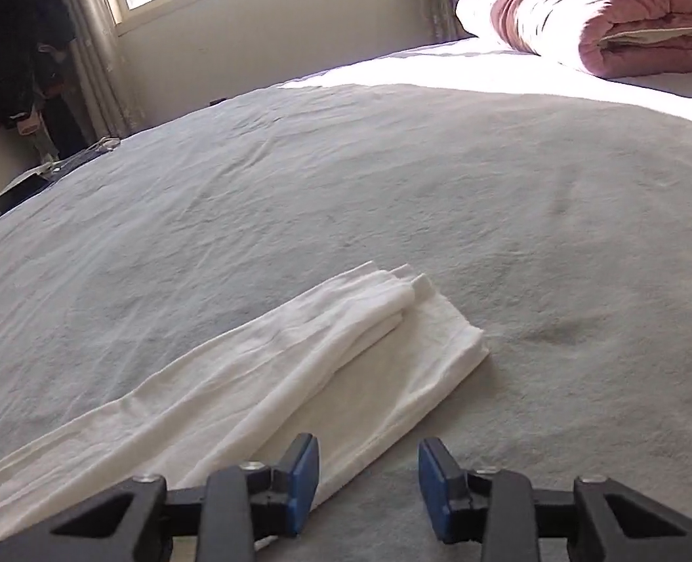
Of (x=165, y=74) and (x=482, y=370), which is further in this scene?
(x=165, y=74)

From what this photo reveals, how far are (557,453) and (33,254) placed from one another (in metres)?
0.438

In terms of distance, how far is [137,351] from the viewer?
0.758 ft

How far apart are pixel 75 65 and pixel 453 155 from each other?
1.932 meters

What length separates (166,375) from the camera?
204 mm

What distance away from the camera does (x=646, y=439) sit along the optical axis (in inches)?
5.57

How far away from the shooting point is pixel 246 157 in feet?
1.582

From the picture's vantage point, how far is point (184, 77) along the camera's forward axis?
195.2cm

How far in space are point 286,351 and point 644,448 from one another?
5.67 inches

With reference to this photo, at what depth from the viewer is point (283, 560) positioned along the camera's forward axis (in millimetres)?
129

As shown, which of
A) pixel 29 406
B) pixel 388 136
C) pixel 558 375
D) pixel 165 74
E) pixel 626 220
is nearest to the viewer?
pixel 558 375

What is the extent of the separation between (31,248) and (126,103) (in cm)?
105.6

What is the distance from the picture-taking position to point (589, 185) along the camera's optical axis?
12.52 inches

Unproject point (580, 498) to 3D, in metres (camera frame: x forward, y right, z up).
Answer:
(0.076, 0.043, -0.039)

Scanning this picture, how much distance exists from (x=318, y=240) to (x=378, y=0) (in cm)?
196.1

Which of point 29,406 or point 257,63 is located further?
point 257,63

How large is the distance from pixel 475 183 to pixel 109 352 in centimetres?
26.4

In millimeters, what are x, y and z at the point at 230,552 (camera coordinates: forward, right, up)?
(62, -17, -39)

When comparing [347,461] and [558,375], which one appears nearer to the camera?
[347,461]

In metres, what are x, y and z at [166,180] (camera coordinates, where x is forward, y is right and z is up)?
(0.474, -0.184, 0.106)

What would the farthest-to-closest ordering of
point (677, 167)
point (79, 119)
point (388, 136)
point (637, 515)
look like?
point (79, 119) > point (388, 136) > point (677, 167) > point (637, 515)

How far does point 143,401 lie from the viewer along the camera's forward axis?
195mm

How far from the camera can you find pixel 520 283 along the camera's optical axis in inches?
9.10
